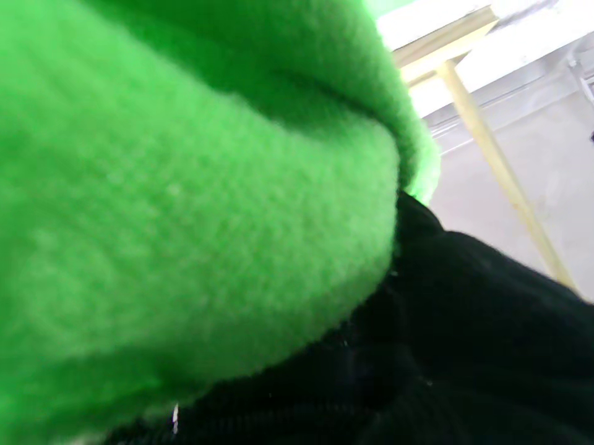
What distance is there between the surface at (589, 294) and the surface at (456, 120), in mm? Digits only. 387
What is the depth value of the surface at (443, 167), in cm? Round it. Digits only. 60
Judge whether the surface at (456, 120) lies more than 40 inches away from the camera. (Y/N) N.
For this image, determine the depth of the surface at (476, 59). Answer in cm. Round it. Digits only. 39
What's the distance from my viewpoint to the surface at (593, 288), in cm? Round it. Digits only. 58
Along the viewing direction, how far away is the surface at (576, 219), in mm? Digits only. 600
